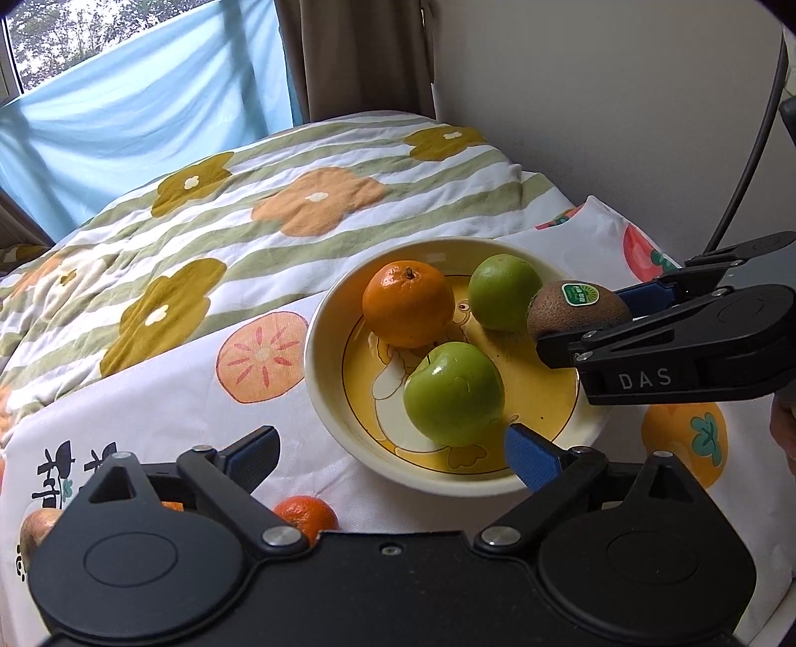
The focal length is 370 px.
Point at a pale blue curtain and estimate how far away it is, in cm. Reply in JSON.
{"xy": [149, 109], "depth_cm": 94.9}
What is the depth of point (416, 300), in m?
0.226
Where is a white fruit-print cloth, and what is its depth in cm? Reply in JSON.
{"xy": [164, 398], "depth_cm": 25.4}
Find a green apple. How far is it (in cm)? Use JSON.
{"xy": [452, 392], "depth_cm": 17.5}
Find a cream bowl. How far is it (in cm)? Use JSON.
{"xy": [324, 359], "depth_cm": 23.3}
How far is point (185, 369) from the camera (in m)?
0.271
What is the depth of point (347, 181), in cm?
78.5
